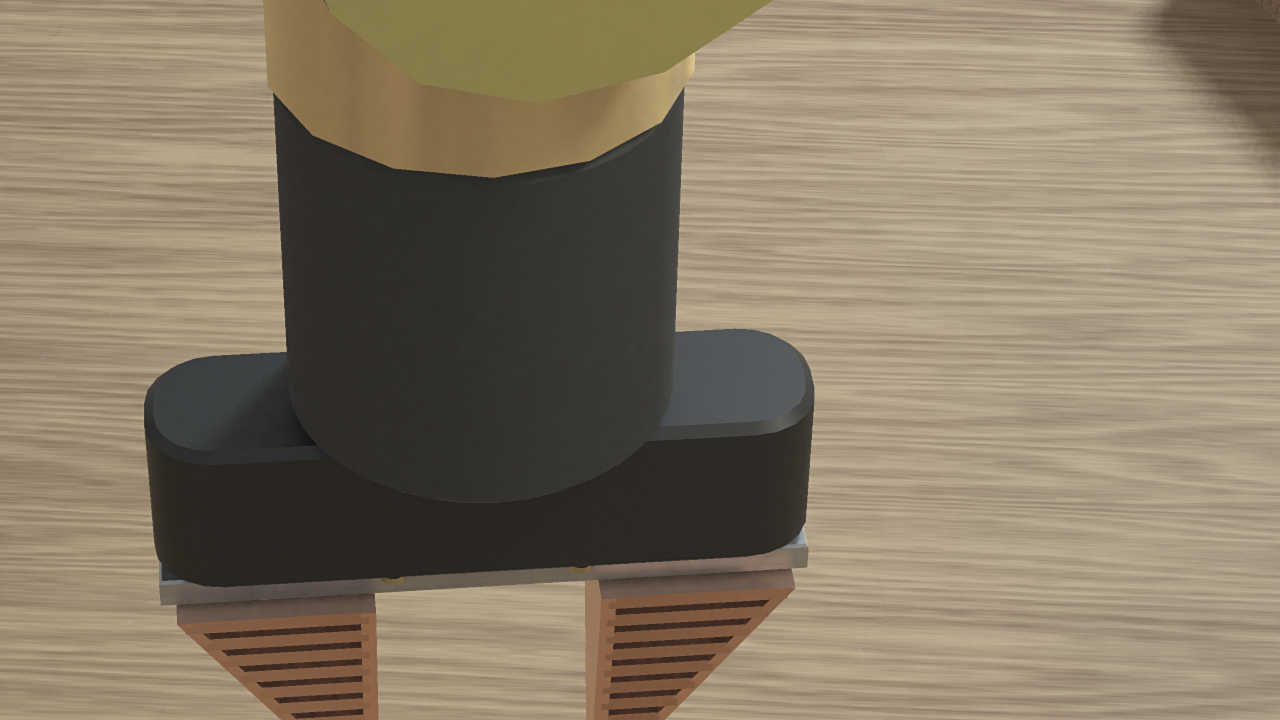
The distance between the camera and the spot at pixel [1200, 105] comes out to 137 cm.
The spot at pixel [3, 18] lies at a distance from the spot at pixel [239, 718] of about 41 cm.
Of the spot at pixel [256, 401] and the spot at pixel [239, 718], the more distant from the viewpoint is the spot at pixel [239, 718].
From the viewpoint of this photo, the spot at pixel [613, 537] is 62 cm away.
